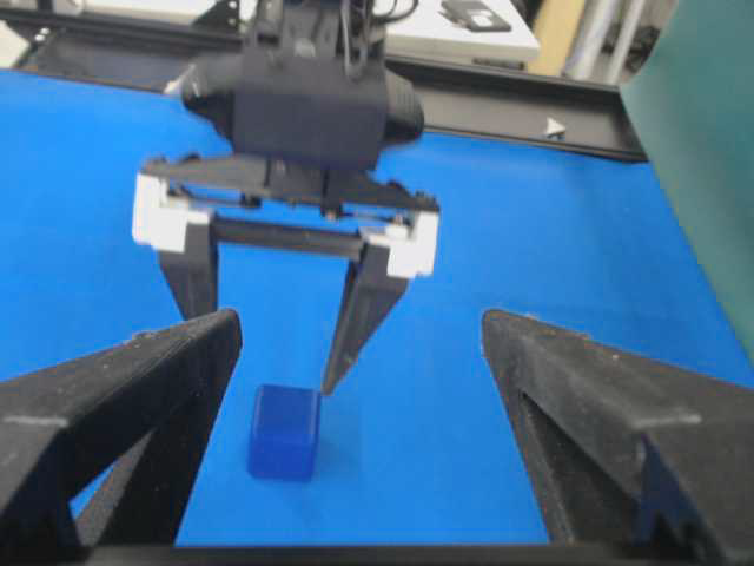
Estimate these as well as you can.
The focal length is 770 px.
- sensor-to-block distance: 425 millimeters
- the block estimated length: 54 millimeters
- the block width, estimated: 37 millimeters
- depth at the black frame rail: 876 millimeters
